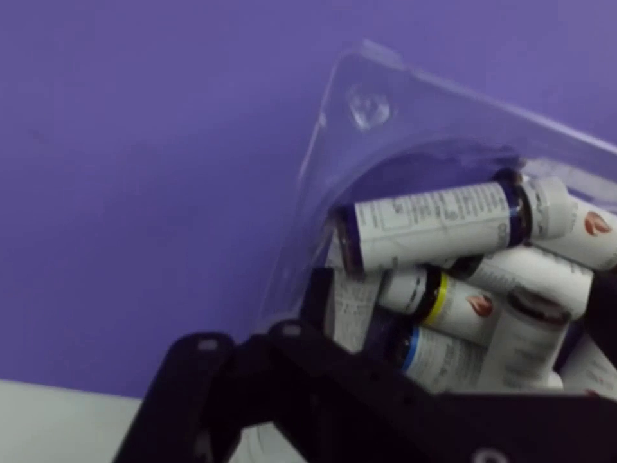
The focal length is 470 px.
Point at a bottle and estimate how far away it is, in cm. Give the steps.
Position in the image: (402, 230)
Edges: (340, 241), (568, 205)
Size in the image = sqrt((568 - 340)^2 + (241 - 205)^2) = 231 px
True size ≈ 7.8 cm
Distance = focal length * true size / size in the image = 470 * 7.8 / 231 = 15.9 cm
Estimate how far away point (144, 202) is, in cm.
19.0
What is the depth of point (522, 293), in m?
0.183
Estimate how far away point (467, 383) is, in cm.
20.0
